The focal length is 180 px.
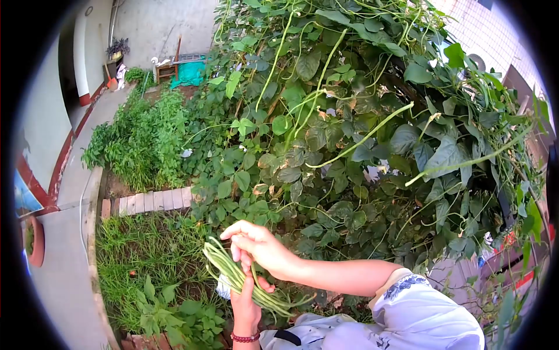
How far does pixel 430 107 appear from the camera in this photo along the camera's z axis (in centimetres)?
23.4

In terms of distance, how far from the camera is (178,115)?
3.944ft

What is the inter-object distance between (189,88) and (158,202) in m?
2.052

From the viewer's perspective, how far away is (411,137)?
0.977 ft

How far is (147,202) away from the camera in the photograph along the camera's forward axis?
1221 millimetres

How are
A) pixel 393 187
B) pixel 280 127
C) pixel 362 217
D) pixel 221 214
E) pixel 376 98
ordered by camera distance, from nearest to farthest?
pixel 376 98
pixel 393 187
pixel 362 217
pixel 280 127
pixel 221 214

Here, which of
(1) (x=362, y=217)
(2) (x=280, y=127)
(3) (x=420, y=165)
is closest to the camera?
(3) (x=420, y=165)

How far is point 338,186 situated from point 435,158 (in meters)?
0.461

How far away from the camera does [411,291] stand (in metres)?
0.199

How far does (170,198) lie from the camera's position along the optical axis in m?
1.332

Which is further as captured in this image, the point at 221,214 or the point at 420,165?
the point at 221,214

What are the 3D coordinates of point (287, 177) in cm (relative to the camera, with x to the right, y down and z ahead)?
(-0.3, -2.6, 71.3)

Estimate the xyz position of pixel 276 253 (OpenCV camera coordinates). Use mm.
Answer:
(-19, 109, 268)

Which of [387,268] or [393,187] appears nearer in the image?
[387,268]

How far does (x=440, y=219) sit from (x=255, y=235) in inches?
16.52

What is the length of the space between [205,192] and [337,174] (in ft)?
3.336

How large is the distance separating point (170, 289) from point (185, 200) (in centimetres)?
105.6

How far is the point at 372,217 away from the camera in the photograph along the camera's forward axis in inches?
23.70

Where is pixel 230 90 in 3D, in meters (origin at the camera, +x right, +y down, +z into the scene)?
(-0.205, -0.329, 0.549)

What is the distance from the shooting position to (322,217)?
2.328 ft

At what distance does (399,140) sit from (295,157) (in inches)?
15.59

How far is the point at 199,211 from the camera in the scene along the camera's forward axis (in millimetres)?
1267

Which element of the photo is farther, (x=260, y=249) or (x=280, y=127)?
(x=280, y=127)
